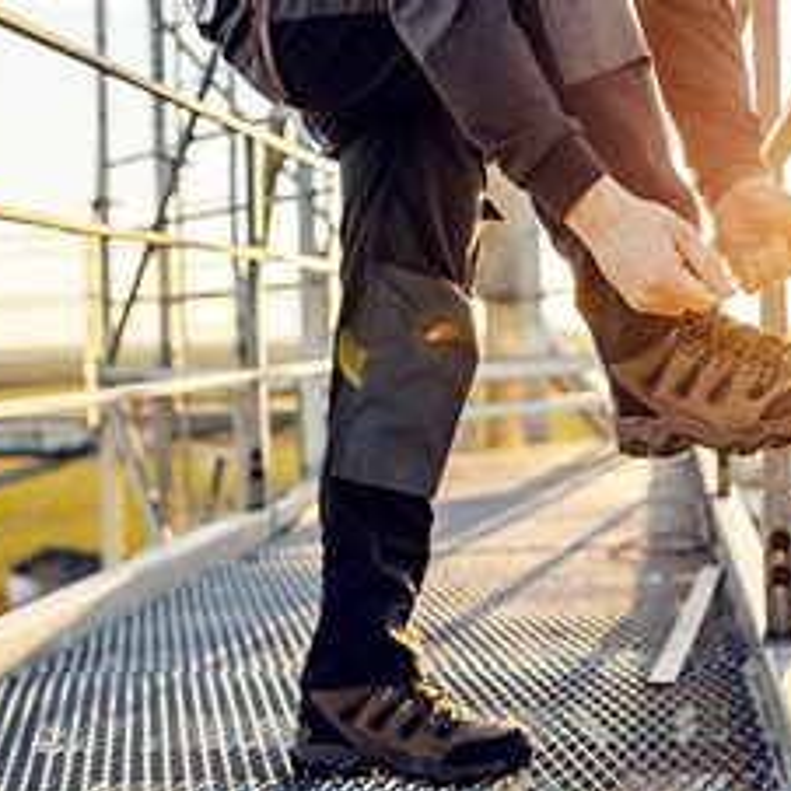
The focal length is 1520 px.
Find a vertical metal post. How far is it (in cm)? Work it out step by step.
Pixel: (253, 337)
Edges: (253, 141), (253, 509)
Apparent size = 509 - 141 = 368 px
True size ≈ 91.1 cm
Depth = focal length · true size / apparent size = 1520 · 91.1 / 368 = 376.3 cm
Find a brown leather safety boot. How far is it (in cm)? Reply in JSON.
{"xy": [733, 390], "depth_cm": 158.6}
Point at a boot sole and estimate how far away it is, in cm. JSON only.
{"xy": [733, 439], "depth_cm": 158.2}
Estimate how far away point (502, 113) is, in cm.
142.4
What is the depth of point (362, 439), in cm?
173.5
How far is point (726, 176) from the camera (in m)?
1.776
